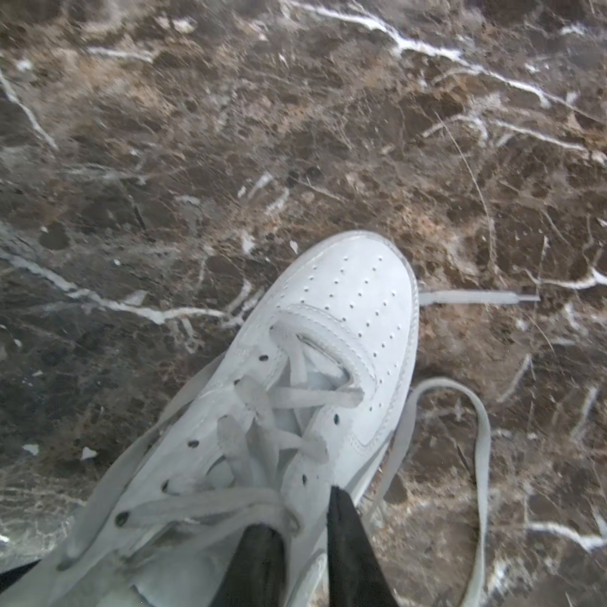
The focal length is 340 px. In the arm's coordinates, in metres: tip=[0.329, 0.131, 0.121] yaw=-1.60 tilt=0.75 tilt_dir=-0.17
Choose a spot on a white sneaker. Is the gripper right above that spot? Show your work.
White sneaker: at (334, 323)
Going straight down, the gripper lands at: (300, 502)
Error right in the picture ≈ 0.018 m
Error up in the picture ≈ 0.059 m
Picture right, in the arm's axes = (cos(yaw), sin(yaw)) = (cos(-1.60), sin(-1.60)) = (-0.029, -1.000)
Picture up, in the arm's axes = (-sin(yaw), cos(yaw)) = (1.000, -0.029)
Move = error right × picture right + error up × picture up = 0.018 × (-0.029, -1.000) + 0.059 × (1.000, -0.029) = (0.058, -0.020) m
Target = tip + move = (0.329, 0.131) + (0.058, -0.020) = (0.387, 0.111) m
Length of the move = √(0.058² + (-0.020)²) = 0.061 m
Lined up (within 0.02 m)? 0.061 ≥ 0.02, so no
